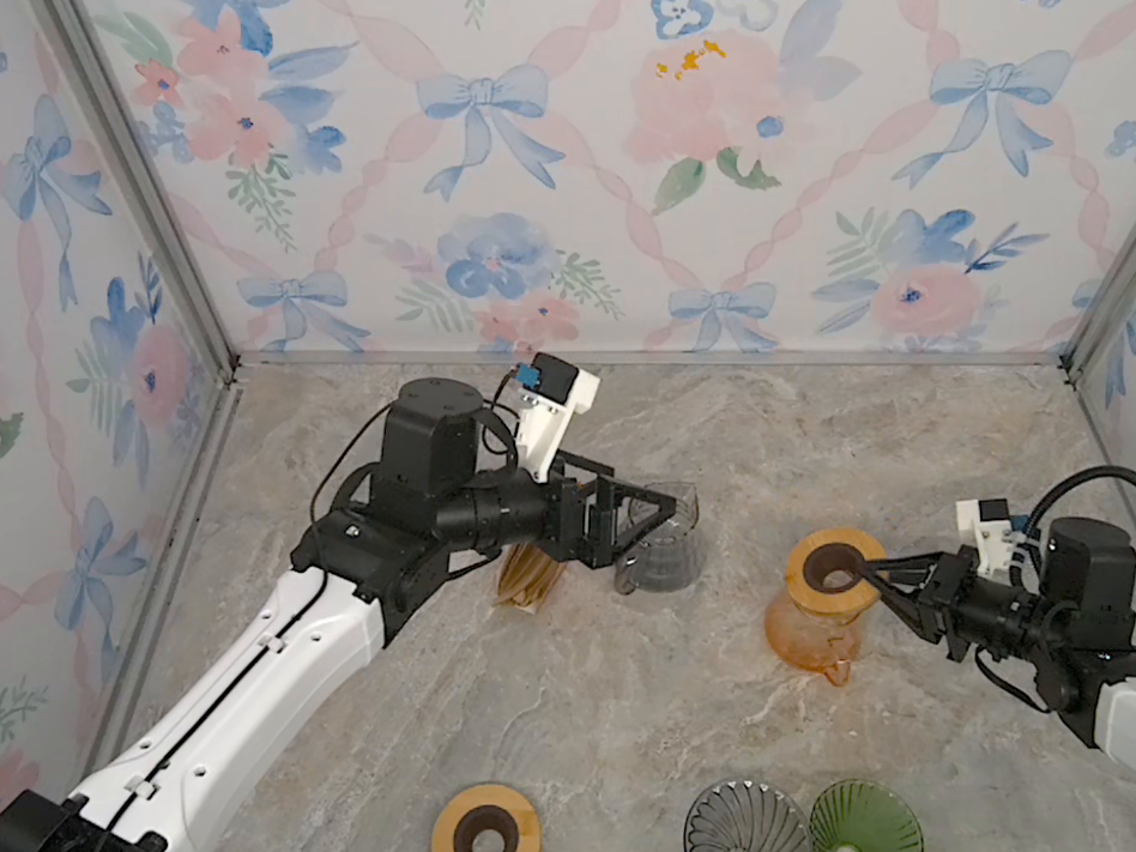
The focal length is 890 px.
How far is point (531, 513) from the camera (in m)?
0.662
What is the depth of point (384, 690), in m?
0.938
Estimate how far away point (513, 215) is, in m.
1.113
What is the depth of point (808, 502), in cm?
110.0
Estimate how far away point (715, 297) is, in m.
1.226
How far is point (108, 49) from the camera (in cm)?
94.3
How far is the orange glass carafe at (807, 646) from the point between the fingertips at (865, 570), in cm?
15.5
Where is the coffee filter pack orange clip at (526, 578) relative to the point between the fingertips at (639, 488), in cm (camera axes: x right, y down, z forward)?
-11.2, 10.7, 22.9
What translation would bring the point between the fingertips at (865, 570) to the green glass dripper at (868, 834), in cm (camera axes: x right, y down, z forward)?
-0.7, 23.9, -3.0
